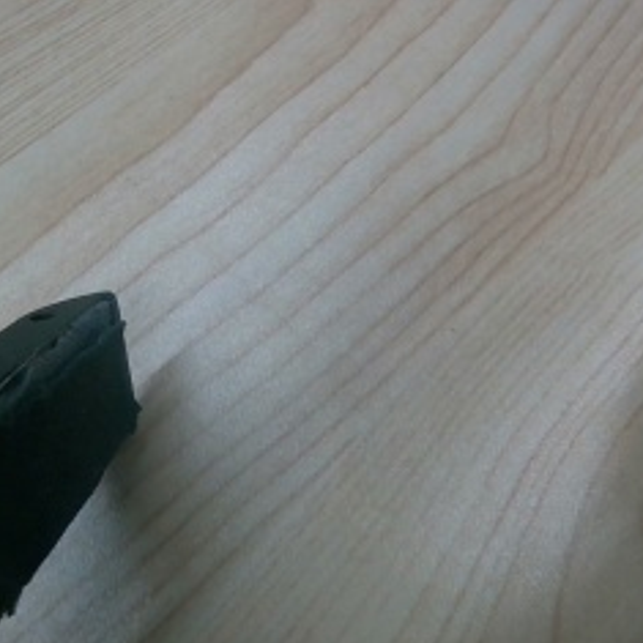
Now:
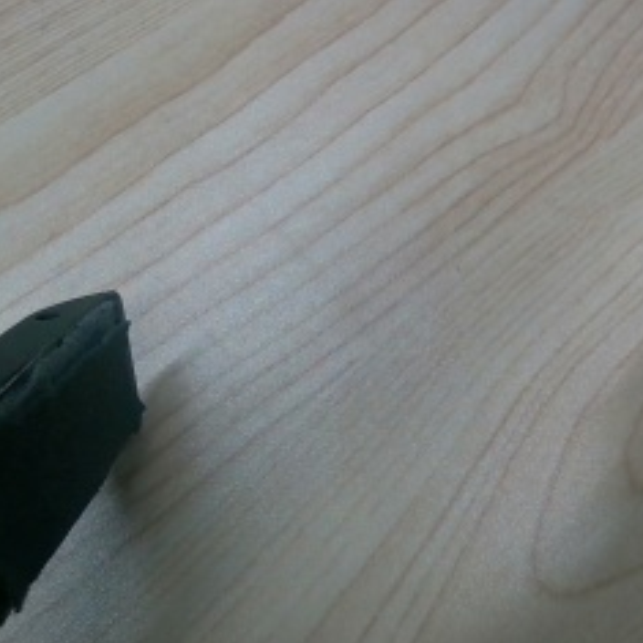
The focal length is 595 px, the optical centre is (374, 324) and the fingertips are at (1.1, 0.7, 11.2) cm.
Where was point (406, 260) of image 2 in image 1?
[399, 319]
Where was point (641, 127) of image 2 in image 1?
[630, 163]
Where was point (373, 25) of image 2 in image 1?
[345, 68]
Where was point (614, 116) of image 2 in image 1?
[601, 153]
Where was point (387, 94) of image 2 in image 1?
[365, 142]
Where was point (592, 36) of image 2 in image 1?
[572, 68]
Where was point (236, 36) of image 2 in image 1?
[202, 88]
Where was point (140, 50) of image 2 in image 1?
[101, 109]
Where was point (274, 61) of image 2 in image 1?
[244, 112]
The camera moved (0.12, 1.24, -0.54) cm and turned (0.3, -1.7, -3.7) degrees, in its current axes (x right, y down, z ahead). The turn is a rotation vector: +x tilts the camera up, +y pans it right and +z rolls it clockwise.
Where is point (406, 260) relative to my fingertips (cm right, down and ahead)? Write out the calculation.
Match in image 1: (399, 319)
Lens distortion: small
Corrected for the turn = (399, 319) rotated by (-0.3, 1.7, 3.7) degrees = (417, 324)
Disparity in y = 324 - 260 = 64 px
Pixels from centre = 324 - 324 = 0 px
Depth = (focal length * move down - pixels from centre * move ahead) / disparity = (595 * 1.24 - 0 * (-0.54)) / 64 = (737.8 - 0) / 64 = 737.8 / 64 = 11.5 cm
Right of the camera = (x - centre x) * depth / focal length = (406 - 374) * 11.5 / 595 = 0.6 cm
Down from the camera = (y - centre y) * depth / focal length = (260 - 324) * 11.5 / 595 = -1.2 cm
From the fingertips = (right, down, depth) - fingertips = (0.6, -1.2, 11.5) - (1.1, 0.7, 11.2) = (-0.5, -1.9, 0.3) cm
Is that point where the fingertips would close? maybe
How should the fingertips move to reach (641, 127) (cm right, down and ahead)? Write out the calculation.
Match in image 1: (630, 163)
Lens distortion: small
Corrected for the turn = (630, 163) rotated by (-0.3, 1.7, 3.7) degrees = (661, 182)
Disparity in y = 182 - 127 = 55 px
Pixels from centre = 182 - 324 = -142 px
Depth = (focal length * move down - pixels from centre * move ahead) / disparity = (595 * 1.24 - (-142) * (-0.54)) / 55 = (737.8 - 76.68) / 55 = 661.12 / 55 = 12.0 cm
Right of the camera = (x - centre x) * depth / focal length = (641 - 374) * 12.0 / 595 = 5.4 cm
Down from the camera = (y - centre y) * depth / focal length = (127 - 324) * 12.0 / 595 = -4.0 cm
From the fingertips = (right, down, depth) - fingertips = (5.4, -4.0, 12.0) - (1.1, 0.7, 11.2) = (4.3, -4.7, 0.8) cm
Is that point where the fingertips would close? no
